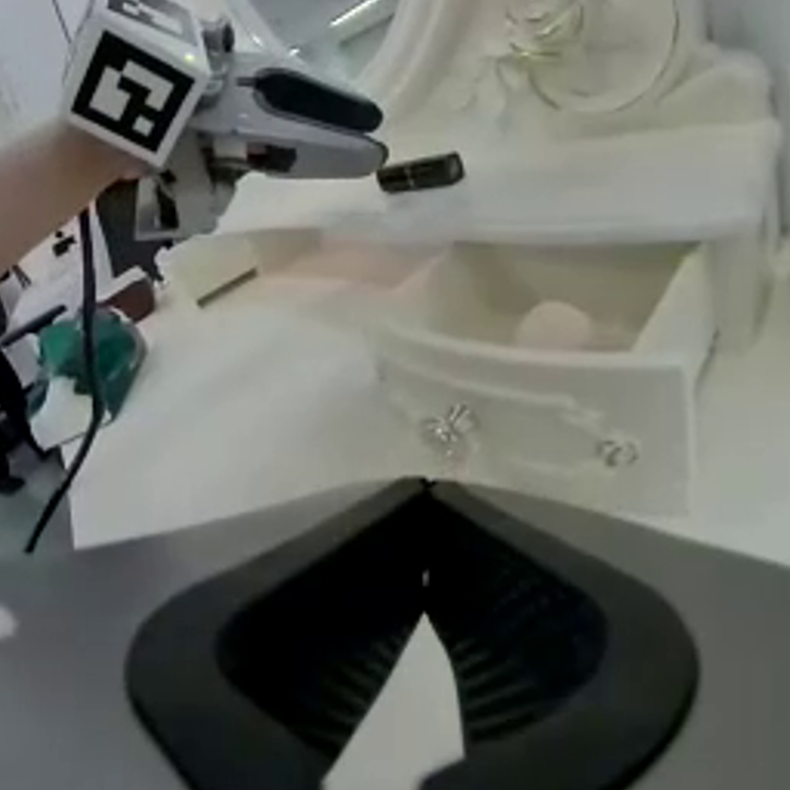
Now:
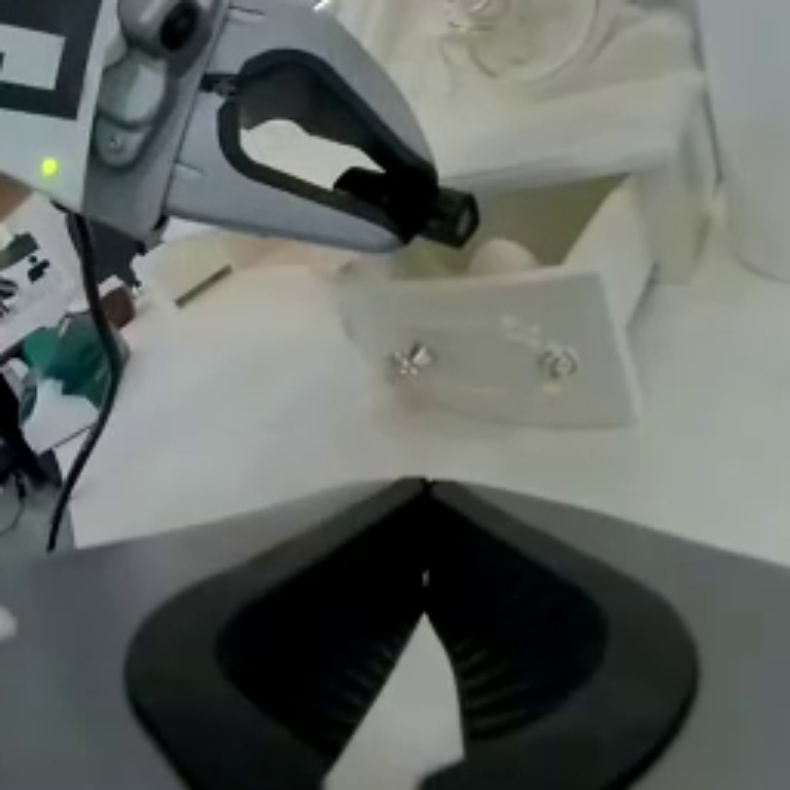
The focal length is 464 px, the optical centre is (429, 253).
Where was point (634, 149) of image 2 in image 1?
[711, 216]
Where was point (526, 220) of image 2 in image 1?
[585, 280]
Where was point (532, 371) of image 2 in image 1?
[588, 455]
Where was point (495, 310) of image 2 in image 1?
[552, 387]
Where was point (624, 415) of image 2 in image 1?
[676, 504]
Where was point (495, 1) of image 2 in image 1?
[564, 26]
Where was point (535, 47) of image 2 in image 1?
[600, 79]
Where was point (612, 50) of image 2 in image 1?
[684, 91]
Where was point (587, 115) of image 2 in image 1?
[656, 161]
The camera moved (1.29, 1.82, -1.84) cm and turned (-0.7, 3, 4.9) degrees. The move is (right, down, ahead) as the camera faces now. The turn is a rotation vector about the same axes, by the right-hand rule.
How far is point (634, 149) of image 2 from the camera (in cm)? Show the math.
Same point in image 1: (711, 216)
Lens distortion: too large to triangulate
Depth ≈ 18.8 cm
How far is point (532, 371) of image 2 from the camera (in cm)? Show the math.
Same point in image 1: (588, 455)
Lens distortion: too large to triangulate
Depth ≈ 17.3 cm
